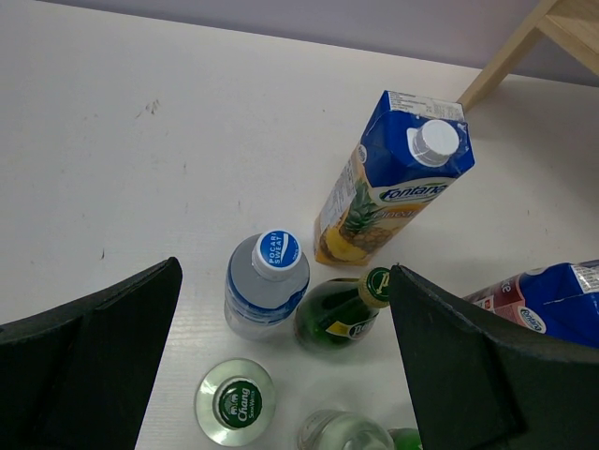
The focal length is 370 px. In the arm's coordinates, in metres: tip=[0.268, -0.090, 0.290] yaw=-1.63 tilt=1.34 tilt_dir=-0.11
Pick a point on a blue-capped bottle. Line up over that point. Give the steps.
Blue-capped bottle: pixel (269, 269)
Where the gripper would land: (235, 354)
Gap right in the image ≈ 0.003 m
Gap up in the image ≈ 0.026 m
Image right, in the arm's axes = (cos(yaw), sin(yaw)) = (cos(-1.63), sin(-1.63)) = (-0.059, -0.998)
Image up, in the arm's axes = (-sin(yaw), cos(yaw)) = (0.998, -0.059)
Move = gap right · image right + gap up · image up = 0.003 · (-0.059, -0.998) + 0.026 · (0.998, -0.059) = (0.026, -0.005) m
New position = tip + move = (0.268, -0.090) + (0.026, -0.005) = (0.294, -0.095) m
Length of the move = √(0.026² + (-0.005)²) = 0.026 m
Lined up already (within 0.02 m)? 0.026 ≥ 0.02, so no
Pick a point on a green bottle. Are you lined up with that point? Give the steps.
Green bottle: pixel (338, 311)
Where the gripper would land: (235, 354)
Gap right in the image ≈ 0.074 m
Gap up in the image ≈ 0.022 m
Image right, in the arm's axes = (cos(yaw), sin(yaw)) = (cos(-1.63), sin(-1.63)) = (-0.059, -0.998)
Image up, in the arm's axes = (-sin(yaw), cos(yaw)) = (0.998, -0.059)
Move = gap right · image right + gap up · image up = 0.074 · (-0.059, -0.998) + 0.022 · (0.998, -0.059) = (0.018, -0.075) m
New position = tip + move = (0.268, -0.090) + (0.018, -0.075) = (0.286, -0.165) m
Length of the move = √(0.018² + (-0.075)²) = 0.077 m
Lined up (within 0.02 m)? 0.077 ≥ 0.02, so no
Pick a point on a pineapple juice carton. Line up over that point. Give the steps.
Pineapple juice carton: pixel (413, 150)
Where the gripper would land: (235, 354)
Gap right in the image ≈ 0.099 m
Gap up in the image ≈ 0.115 m
Image right, in the arm's axes = (cos(yaw), sin(yaw)) = (cos(-1.63), sin(-1.63)) = (-0.059, -0.998)
Image up, in the arm's axes = (-sin(yaw), cos(yaw)) = (0.998, -0.059)
Move = gap right · image right + gap up · image up = 0.099 · (-0.059, -0.998) + 0.115 · (0.998, -0.059) = (0.109, -0.106) m
New position = tip + move = (0.268, -0.090) + (0.109, -0.106) = (0.377, -0.196) m
Length of the move = √(0.109² + (-0.106)²) = 0.152 m
Lined up already (within 0.02 m)? 0.152 ≥ 0.02, so no
